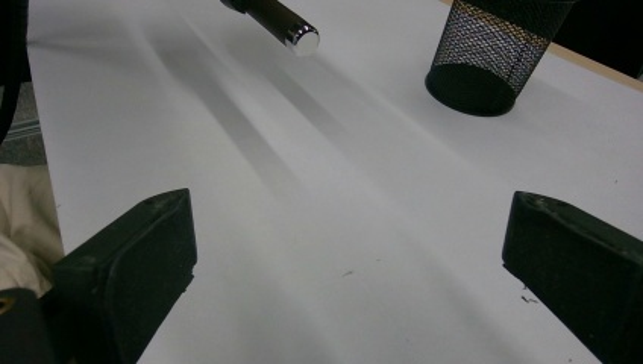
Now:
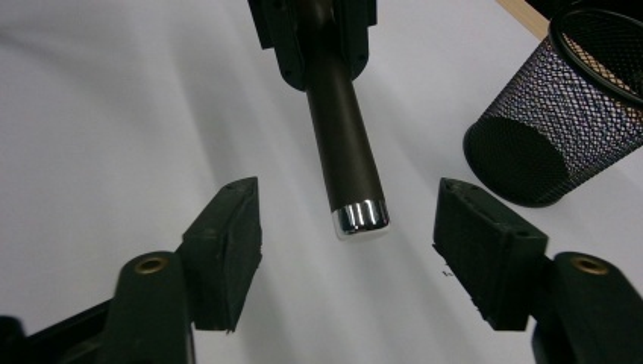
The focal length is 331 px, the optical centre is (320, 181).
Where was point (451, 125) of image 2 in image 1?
[411, 75]
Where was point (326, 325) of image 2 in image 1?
[336, 201]
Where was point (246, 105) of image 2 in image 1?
[244, 79]
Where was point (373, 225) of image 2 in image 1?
moved
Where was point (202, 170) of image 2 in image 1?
[218, 120]
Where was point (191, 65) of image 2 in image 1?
[196, 60]
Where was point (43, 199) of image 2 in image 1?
[96, 149]
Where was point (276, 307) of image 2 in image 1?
[294, 194]
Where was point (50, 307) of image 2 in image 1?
[116, 210]
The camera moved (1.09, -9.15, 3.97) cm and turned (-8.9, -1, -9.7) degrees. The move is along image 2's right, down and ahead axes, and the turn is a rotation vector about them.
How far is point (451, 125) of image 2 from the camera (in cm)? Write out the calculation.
In image 1: (411, 75)
Lens distortion: small
Corrected for the turn = (411, 75) rotated by (8.9, 1, 9.7) degrees = (445, 33)
Parallax in y = 33 - 125 = -92 px
Pixels from centre = 33 - 181 = -148 px
Depth = (focal length * move down - pixels from centre * move ahead) / parallax = (331 * (-9.15) - (-148) * 3.97) / (-92) = (-3028.65 - (-587.56)) / (-92) = -2441.09 / (-92) = 26.5 cm
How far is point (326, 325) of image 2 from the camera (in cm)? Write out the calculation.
In image 1: (336, 201)
Lens distortion: small
Corrected for the turn = (336, 201) rotated by (8.9, 1, 9.7) degrees = (343, 153)
Parallax in y = 153 - 325 = -172 px
Pixels from centre = 153 - 181 = -28 px
Depth = (focal length * move down - pixels from centre * move ahead) / parallax = (331 * (-9.15) - (-28) * 3.97) / (-172) = (-3028.65 - (-111.16)) / (-172) = -2917.49 / (-172) = 17.0 cm
